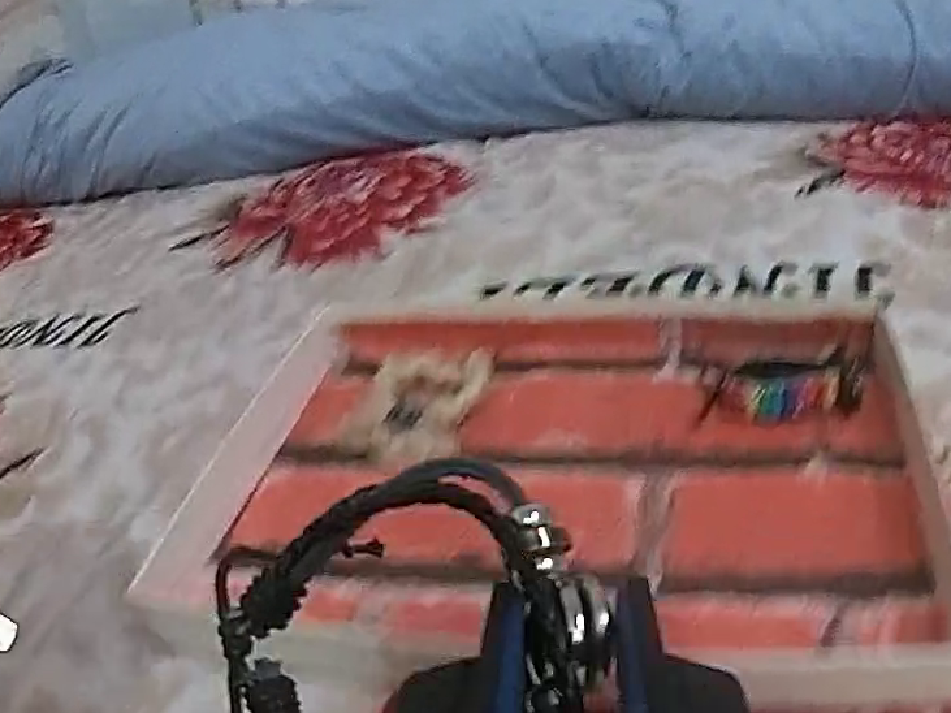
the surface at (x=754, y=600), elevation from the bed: 0.000 metres.
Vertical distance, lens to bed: 0.252 metres.
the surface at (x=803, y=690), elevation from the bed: 0.016 metres.
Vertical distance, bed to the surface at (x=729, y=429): 0.000 metres.
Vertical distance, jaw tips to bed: 0.147 metres.
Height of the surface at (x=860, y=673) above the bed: 0.026 metres.
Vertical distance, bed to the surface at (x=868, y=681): 0.021 metres.
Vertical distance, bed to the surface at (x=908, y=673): 0.024 metres.
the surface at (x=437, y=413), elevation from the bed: 0.020 metres.
